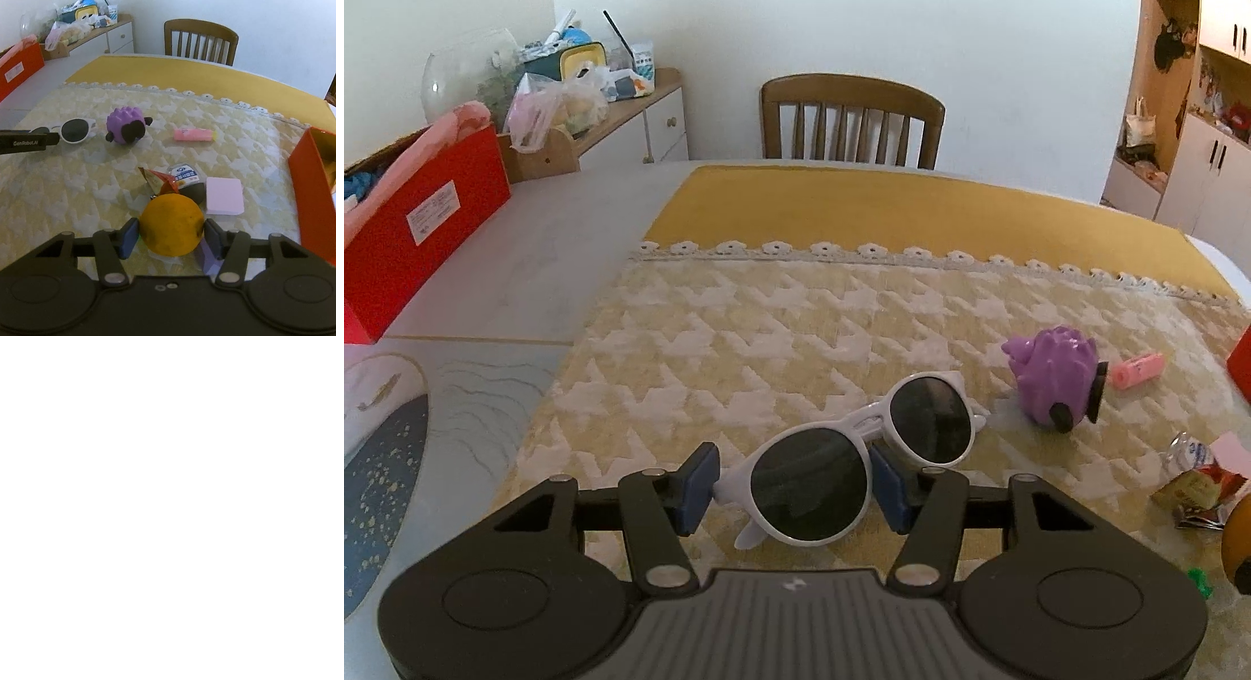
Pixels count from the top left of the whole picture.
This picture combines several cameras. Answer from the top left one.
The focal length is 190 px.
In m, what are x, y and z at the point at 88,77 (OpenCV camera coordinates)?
(-0.191, -0.219, 0.404)

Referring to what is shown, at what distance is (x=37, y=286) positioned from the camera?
42mm

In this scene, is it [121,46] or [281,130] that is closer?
[281,130]

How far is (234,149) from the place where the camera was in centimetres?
25.4

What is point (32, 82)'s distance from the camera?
0.45 m

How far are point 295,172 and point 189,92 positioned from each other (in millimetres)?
229

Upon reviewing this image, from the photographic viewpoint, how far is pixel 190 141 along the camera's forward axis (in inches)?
10.36

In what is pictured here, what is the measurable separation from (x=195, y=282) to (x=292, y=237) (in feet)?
0.60

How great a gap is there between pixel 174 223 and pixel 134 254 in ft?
0.26

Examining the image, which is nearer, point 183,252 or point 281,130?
point 183,252

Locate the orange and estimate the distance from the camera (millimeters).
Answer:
(172,226), 119 millimeters

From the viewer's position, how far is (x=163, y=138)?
0.27 meters

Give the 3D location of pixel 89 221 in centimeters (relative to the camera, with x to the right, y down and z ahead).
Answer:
(-8.5, 5.7, 19.3)

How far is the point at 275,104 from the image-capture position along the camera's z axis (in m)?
0.33

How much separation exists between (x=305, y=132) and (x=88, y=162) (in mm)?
288

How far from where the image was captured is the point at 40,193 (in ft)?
0.70

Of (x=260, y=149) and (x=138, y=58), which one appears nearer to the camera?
(x=260, y=149)

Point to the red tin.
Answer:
[312,202]

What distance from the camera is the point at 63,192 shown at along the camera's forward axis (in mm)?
214
